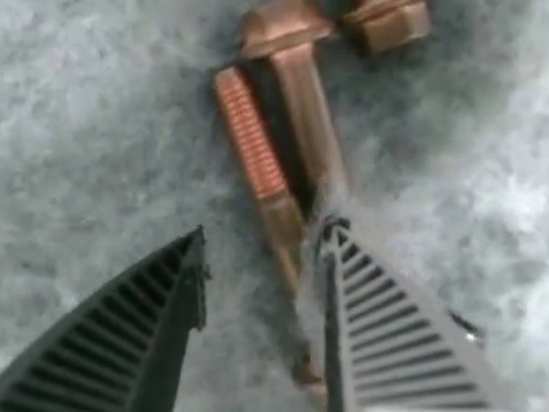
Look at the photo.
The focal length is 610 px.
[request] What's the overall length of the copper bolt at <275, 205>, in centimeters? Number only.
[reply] 4.5
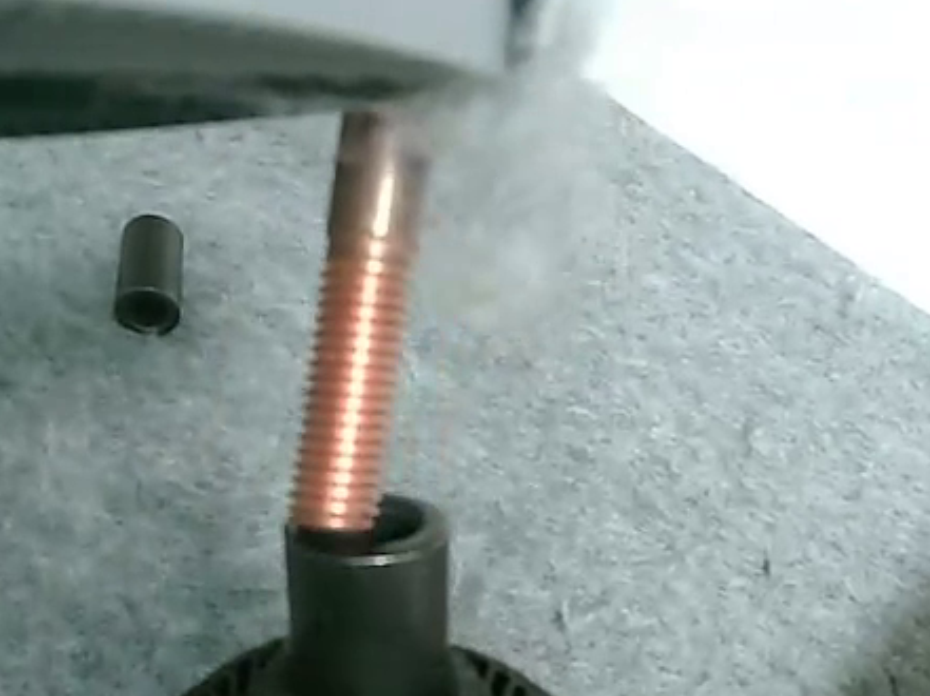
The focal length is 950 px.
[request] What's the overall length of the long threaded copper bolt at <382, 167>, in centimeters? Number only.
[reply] 4.7
